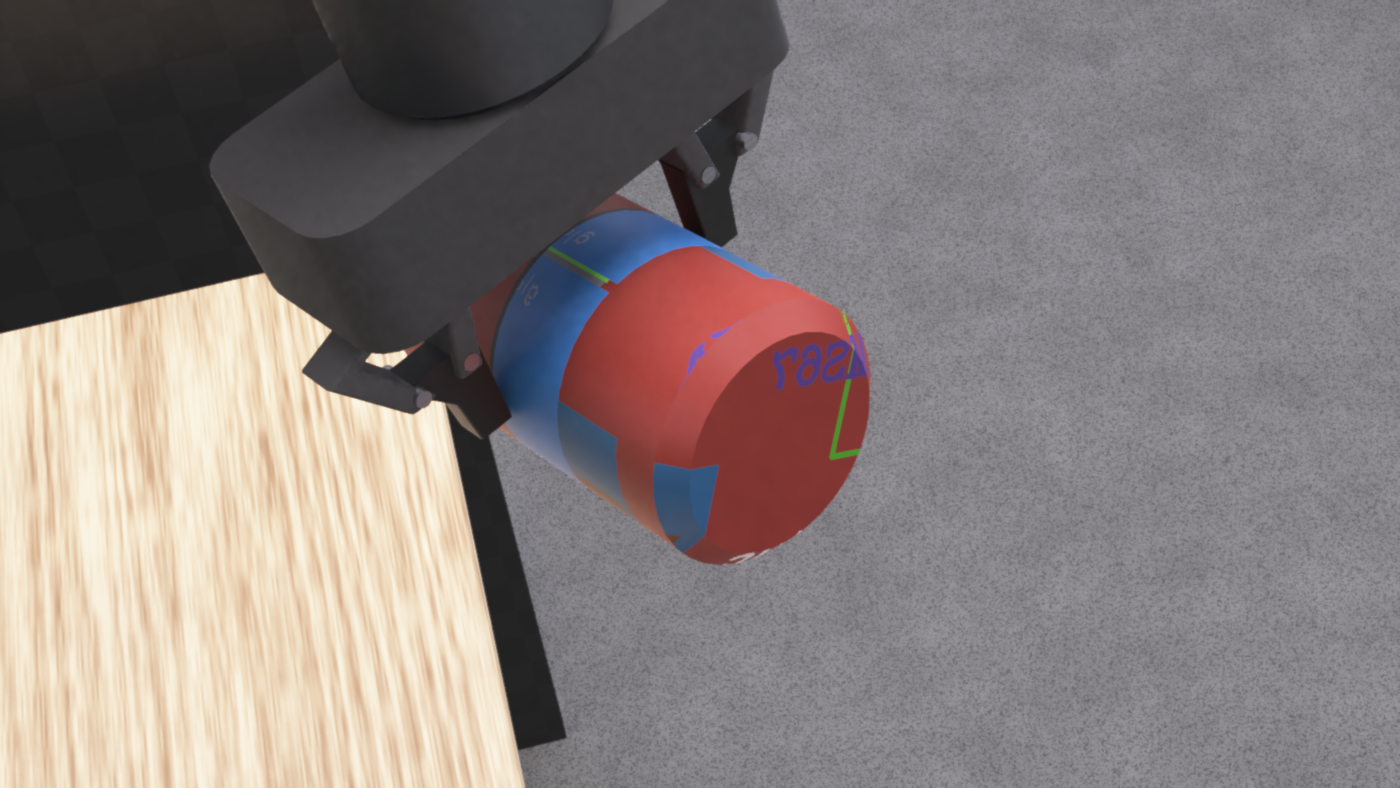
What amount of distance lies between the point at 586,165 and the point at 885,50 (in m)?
1.62

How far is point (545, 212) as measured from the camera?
1.538 feet

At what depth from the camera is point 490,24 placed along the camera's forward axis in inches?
17.27

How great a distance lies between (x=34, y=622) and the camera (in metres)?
0.86

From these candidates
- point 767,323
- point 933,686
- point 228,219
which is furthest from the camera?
point 933,686

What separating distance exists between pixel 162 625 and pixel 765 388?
449 mm

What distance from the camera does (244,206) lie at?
0.46 meters

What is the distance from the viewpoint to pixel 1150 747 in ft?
5.01

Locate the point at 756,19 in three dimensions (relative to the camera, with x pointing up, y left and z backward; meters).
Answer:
(0.088, -0.013, -0.488)

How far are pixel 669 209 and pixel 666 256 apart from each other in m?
1.44

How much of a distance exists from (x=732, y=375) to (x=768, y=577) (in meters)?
1.19

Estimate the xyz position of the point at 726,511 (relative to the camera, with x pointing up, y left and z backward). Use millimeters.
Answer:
(-28, -6, -491)

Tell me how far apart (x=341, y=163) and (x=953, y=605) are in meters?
1.22

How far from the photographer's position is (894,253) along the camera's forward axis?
1.87 meters

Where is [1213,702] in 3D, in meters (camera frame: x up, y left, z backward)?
(-0.229, -0.381, -1.546)

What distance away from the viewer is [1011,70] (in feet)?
6.61

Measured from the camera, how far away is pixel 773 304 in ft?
1.58

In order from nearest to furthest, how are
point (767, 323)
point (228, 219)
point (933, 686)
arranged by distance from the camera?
point (767, 323)
point (228, 219)
point (933, 686)

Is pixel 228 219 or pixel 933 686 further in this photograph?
pixel 933 686

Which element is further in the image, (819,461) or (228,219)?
(228,219)

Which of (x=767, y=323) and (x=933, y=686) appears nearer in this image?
(x=767, y=323)

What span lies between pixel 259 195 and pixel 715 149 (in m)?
0.13

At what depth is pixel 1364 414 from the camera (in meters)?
1.71
